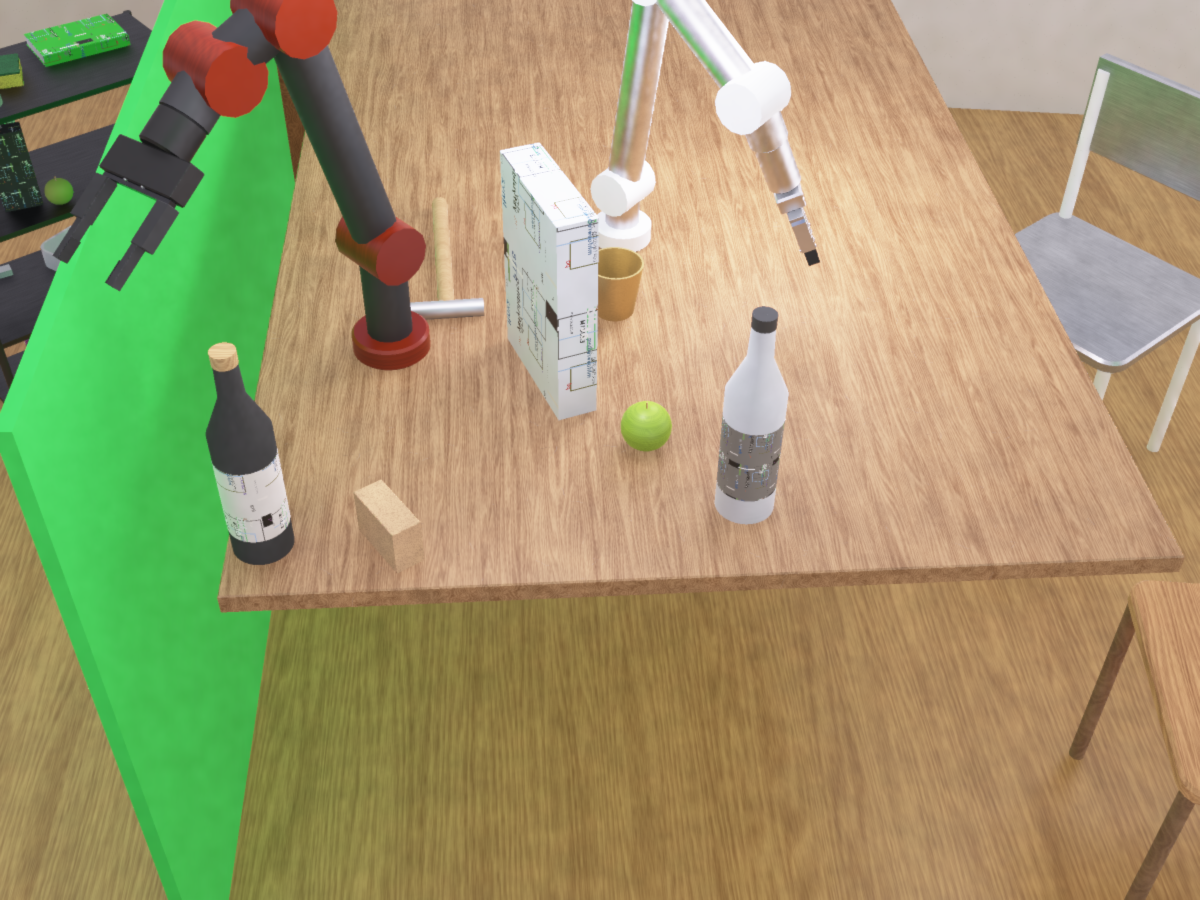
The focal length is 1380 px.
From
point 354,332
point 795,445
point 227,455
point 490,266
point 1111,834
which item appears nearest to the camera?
point 227,455

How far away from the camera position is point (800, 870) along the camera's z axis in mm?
2432

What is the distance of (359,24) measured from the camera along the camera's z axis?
2.81 meters

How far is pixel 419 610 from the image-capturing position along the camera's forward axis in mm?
2875

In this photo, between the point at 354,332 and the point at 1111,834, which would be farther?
the point at 1111,834

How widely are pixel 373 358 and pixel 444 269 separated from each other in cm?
23.3

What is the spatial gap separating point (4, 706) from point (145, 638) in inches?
37.53

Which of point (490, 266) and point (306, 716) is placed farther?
point (306, 716)

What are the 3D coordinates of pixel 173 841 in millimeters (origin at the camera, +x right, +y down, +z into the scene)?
(-627, 576, 2028)

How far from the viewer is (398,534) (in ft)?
5.37

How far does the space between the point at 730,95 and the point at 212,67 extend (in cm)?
65.2

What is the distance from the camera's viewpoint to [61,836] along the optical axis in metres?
2.47

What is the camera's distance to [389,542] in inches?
65.00

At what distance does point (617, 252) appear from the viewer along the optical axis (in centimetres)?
206.3

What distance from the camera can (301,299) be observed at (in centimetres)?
209.8

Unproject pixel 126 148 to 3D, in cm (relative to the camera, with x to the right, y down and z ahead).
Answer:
(-55.5, -35.3, 161.5)

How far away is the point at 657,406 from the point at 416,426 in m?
0.33
